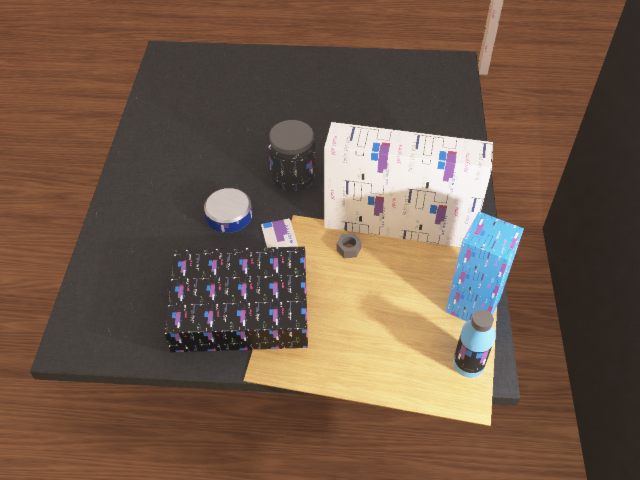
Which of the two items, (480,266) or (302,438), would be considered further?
(302,438)

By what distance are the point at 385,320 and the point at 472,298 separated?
147mm

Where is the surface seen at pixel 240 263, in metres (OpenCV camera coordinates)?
(-0.131, 0.039, 1.167)

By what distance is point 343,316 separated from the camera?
116.8cm

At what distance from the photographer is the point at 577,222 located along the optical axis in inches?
69.91

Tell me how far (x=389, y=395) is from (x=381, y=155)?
0.373 meters

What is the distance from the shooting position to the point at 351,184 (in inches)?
46.77

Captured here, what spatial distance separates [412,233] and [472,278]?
8.02 inches

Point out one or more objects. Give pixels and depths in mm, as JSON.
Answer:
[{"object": "can", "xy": [228, 210], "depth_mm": 1273}, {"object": "box", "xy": [404, 183], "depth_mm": 1162}]

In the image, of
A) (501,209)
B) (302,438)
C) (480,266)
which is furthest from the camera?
(501,209)

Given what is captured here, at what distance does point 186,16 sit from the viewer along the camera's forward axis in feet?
9.185

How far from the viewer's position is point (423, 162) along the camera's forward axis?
1.118 metres

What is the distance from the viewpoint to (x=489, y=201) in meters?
1.331

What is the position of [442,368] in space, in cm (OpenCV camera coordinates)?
(19.1, 20.0, 110.6)

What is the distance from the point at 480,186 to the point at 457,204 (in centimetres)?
5.7

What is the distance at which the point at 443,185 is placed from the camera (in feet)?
3.769

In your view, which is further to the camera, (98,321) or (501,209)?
(501,209)

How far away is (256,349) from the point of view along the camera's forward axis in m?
1.128
